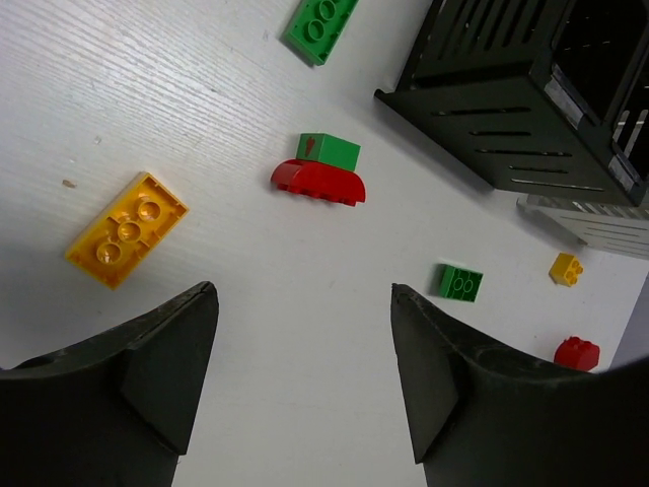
**Sorting the red lego at <322, 182> and the yellow lego at <145, 212> by pixel x in ascending order, which comes first, the red lego at <322, 182> or the yellow lego at <145, 212>?**
the yellow lego

**Someone behind the camera has a finger on the red lego at <322, 182>. Should I tell them to slide it left or right to reach the yellow lego at <145, 212>?**
left

